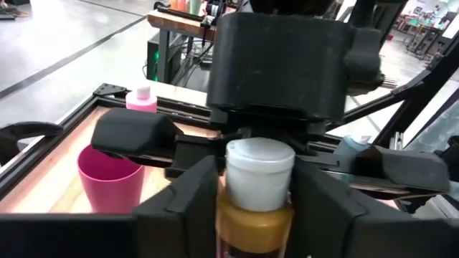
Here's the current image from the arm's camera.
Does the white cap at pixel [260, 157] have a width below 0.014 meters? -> no
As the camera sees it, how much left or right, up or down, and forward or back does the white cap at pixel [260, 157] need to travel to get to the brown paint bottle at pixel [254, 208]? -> left: 0.002 meters, down: 0.020 meters, forward: 0.003 meters
